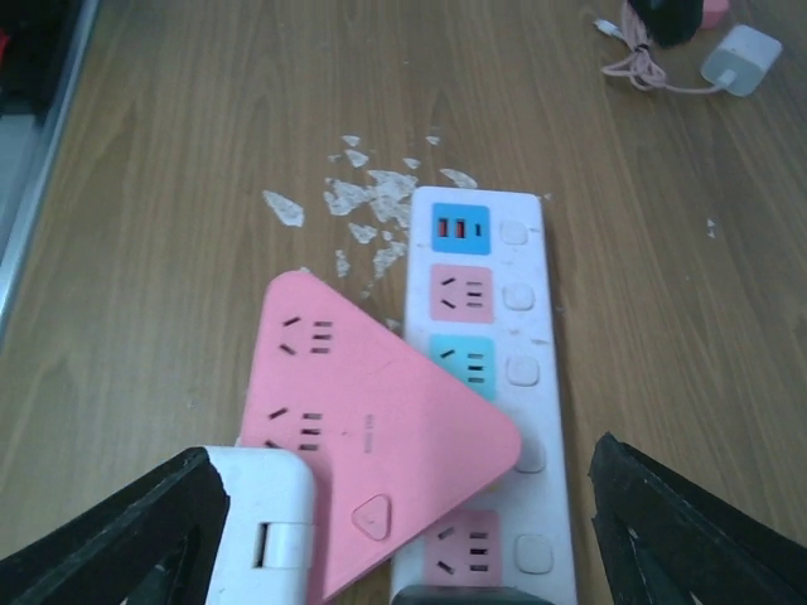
How far does the hand have to reach forward to get level with the white charger?
1. 576 mm 2. 215 mm 3. 352 mm
3
does the gripper need to shift right to line up with the white charger
1. No 2. Yes
2
Based on the wrist camera, what up or down move of the end effector aligns it with the white charger?
1. 76 mm up 2. 76 mm down
1
